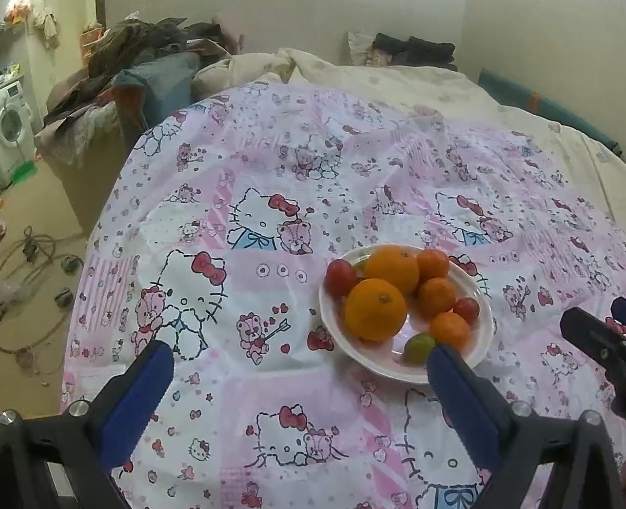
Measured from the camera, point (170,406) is 20.2cm away.
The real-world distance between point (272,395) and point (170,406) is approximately 8.7cm.
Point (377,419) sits 23.2cm from the camera.
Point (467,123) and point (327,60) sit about 91.5cm from each other.
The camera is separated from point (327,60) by 139.8cm.
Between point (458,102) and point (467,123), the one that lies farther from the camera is point (458,102).
